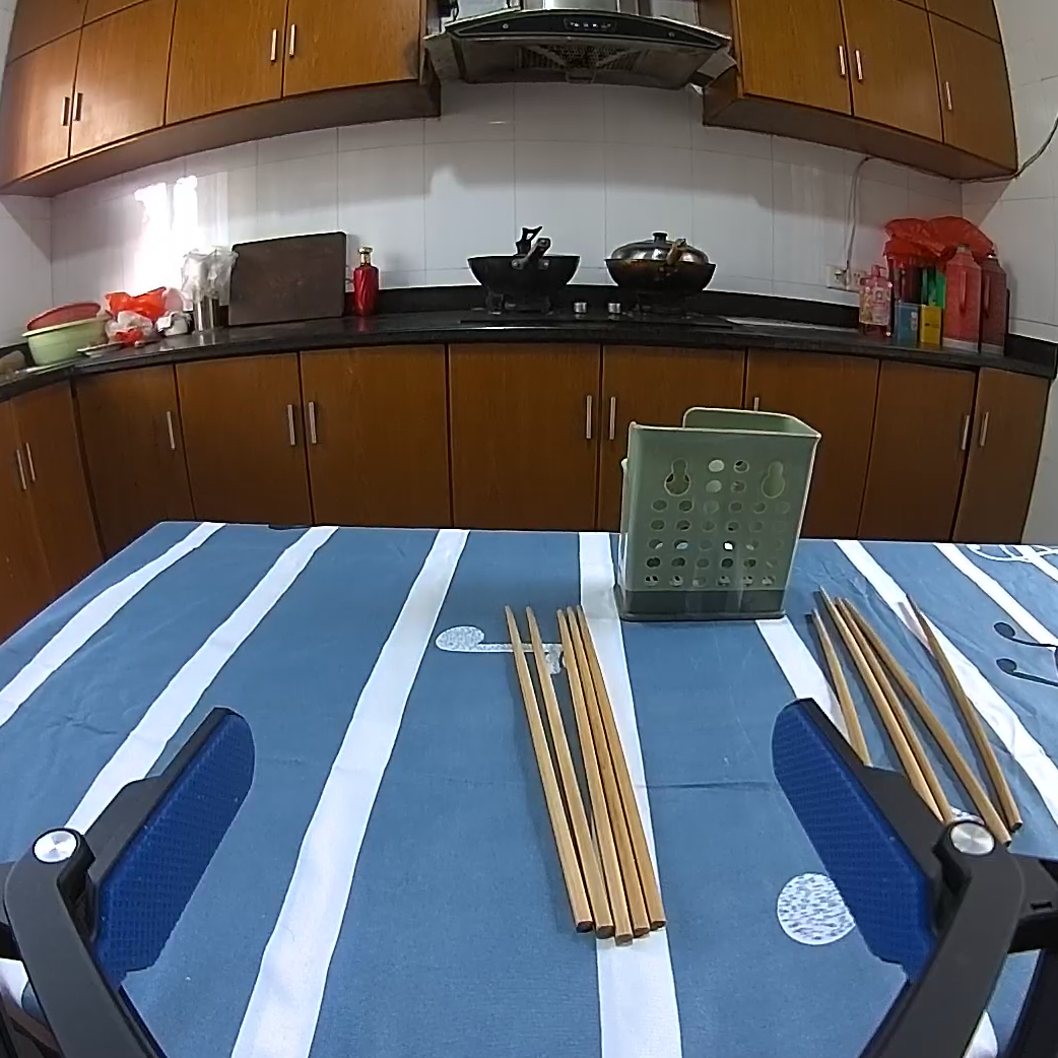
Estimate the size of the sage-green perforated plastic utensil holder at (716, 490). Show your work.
True span ≈ 15.5 cm
Edge pixels: (710, 619), (724, 409)
Apparent span = √((724 − 710)² + (619 − 409)²) = 210 px
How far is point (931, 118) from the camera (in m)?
1.35
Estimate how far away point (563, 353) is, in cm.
147.9
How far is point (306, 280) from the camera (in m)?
1.87
